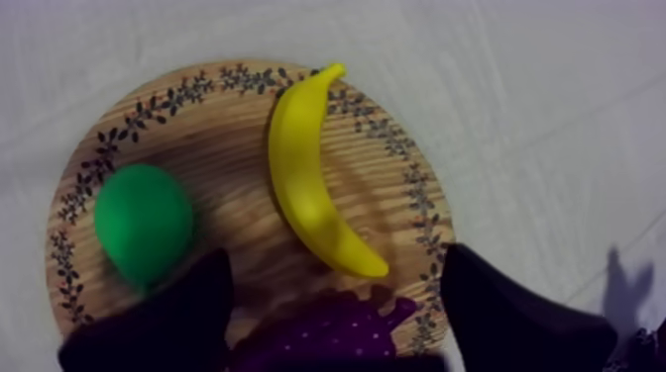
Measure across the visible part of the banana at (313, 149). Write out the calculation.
Physical size: about 13.5 cm
Edge pixels: (298, 82), (340, 270)
Apparent size = sqrt((340 - 298)^2 + (270 - 82)^2) = 193 px
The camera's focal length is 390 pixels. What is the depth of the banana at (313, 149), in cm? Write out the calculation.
Distance from the camera = focal length * physical size / apparent size = 390 * 13.5 / 193 = 27.3 cm
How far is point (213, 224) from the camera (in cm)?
27.1
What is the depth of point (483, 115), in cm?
32.6
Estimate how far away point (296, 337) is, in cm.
24.2
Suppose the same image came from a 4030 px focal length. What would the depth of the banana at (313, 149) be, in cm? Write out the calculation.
Distance from the camera = focal length * physical size / apparent size = 4030 * 13.5 / 193 = 281.9 cm
